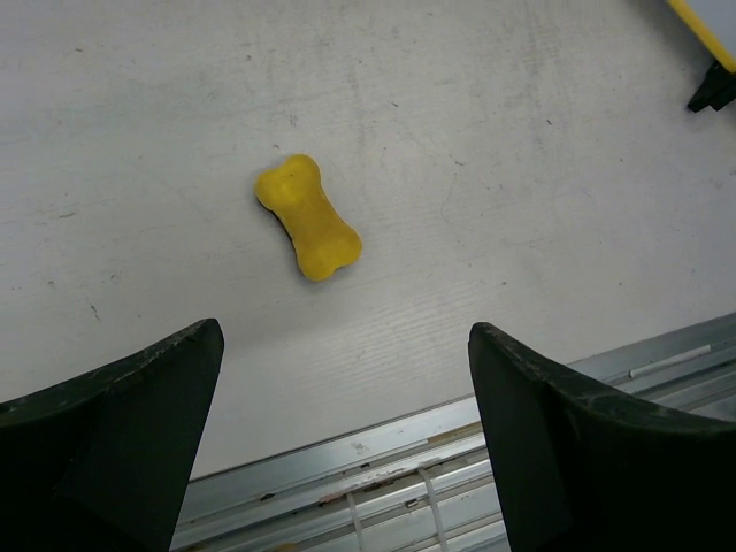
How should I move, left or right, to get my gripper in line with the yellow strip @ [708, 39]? right
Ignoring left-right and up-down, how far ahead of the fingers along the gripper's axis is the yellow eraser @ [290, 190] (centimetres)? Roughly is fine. 13 cm
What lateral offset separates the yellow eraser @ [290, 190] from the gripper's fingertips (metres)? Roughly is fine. left: 0.04 m
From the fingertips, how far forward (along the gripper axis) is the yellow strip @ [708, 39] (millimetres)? 238 mm
